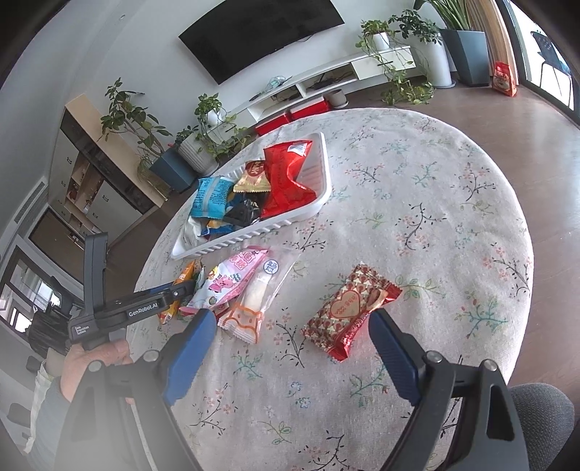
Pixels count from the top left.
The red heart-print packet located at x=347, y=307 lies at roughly 6.1 in from the camera.
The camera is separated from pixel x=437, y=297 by 5.3 in.
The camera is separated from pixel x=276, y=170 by 10.6 in.
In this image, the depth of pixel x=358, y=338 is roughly 5.9 in.
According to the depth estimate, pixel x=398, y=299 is 6.0 in from the camera.
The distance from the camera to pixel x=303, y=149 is 11.0 in.
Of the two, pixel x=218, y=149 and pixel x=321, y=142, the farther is pixel x=218, y=149.
